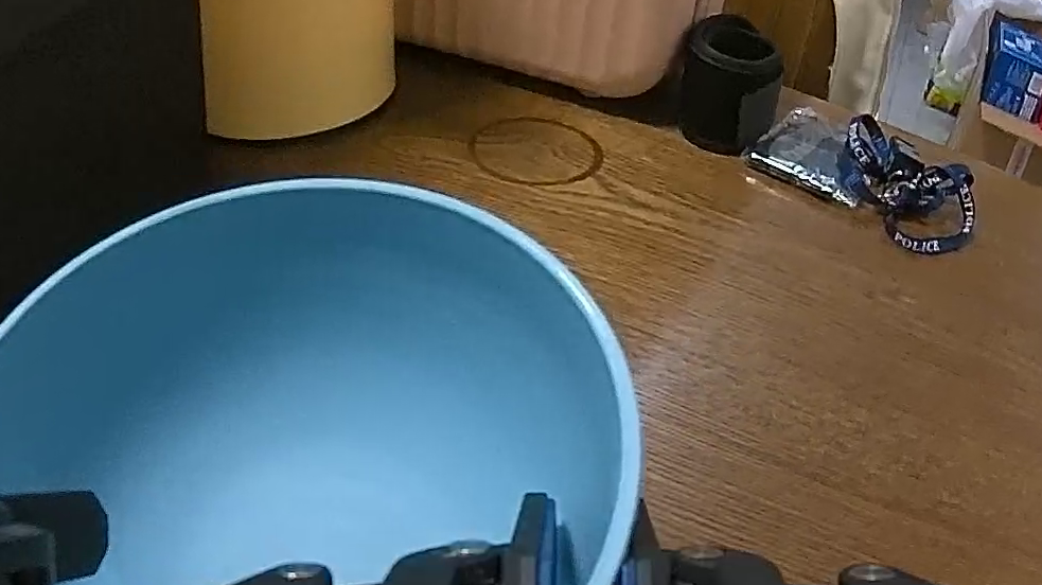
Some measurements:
[request] Suppose the lanyard is pushed on its left side, camera view. Does it slide toward the black cup?
A: no
B: yes
[reply] A: no
[request] Keeping the lanyard visible while masking the black cup, from which side of the image should a card slide in: left or right?
A: left
B: right
[reply] A: left
[request] Suppose the image is a map with north at the bottom. Is the black cup north of the lanyard?
A: yes
B: no
[reply] B: no
